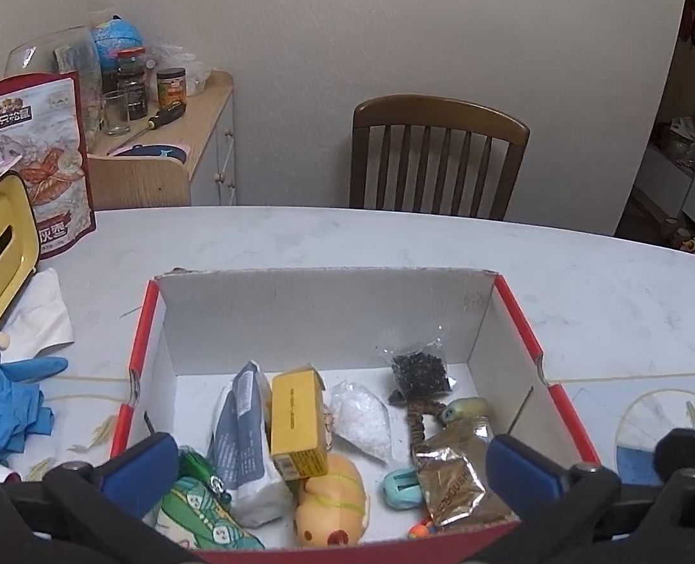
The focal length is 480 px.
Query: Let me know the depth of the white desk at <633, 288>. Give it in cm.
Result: It's roughly 58.4 cm from the lens.
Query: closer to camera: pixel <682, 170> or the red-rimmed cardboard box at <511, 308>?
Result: The red-rimmed cardboard box at <511, 308> is closest.
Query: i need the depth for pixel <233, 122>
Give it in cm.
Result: The camera is 117.2 cm from pixel <233, 122>.
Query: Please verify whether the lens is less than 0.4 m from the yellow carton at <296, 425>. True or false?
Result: True.
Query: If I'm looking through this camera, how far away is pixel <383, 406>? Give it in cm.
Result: Around 36.1 cm.
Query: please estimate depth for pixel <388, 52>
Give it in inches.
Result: Roughly 43.3 in.
